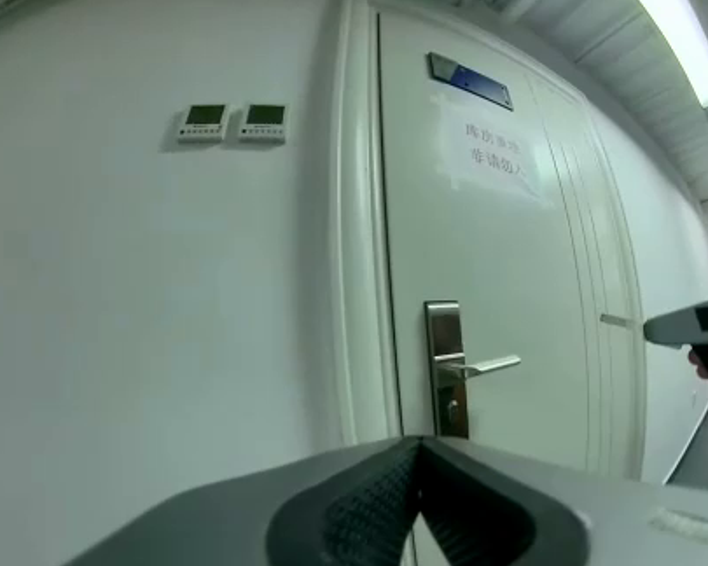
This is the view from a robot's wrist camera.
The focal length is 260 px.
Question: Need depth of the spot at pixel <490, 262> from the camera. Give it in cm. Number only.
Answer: 49.9

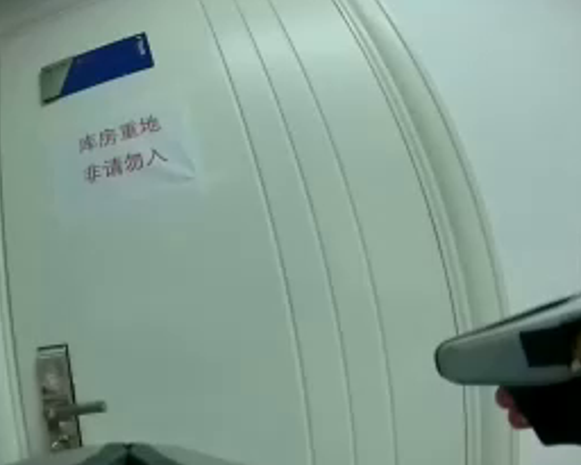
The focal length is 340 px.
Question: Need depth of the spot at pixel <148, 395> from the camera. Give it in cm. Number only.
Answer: 53.9

